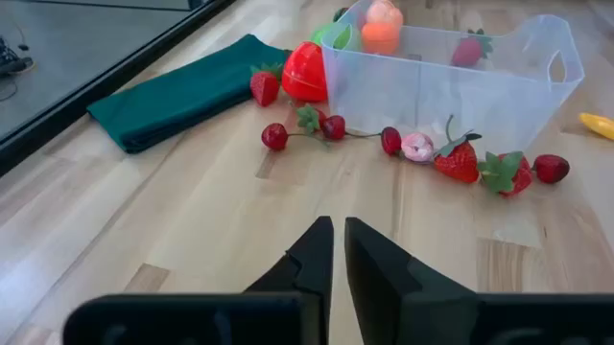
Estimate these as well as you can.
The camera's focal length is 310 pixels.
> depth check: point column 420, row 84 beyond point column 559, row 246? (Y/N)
Y
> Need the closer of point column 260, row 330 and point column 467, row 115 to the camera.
point column 260, row 330
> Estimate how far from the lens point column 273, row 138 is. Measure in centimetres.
28.2
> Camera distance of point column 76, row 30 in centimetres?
257.7
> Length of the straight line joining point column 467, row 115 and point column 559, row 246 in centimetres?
12.0
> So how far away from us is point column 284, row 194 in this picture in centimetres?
25.0
